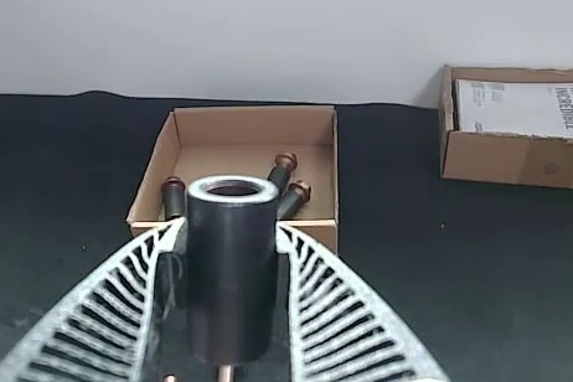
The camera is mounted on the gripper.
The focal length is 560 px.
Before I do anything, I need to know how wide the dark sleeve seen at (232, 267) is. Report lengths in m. 0.02
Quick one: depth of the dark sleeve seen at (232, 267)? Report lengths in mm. 115
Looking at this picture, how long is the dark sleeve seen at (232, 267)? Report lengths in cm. 4
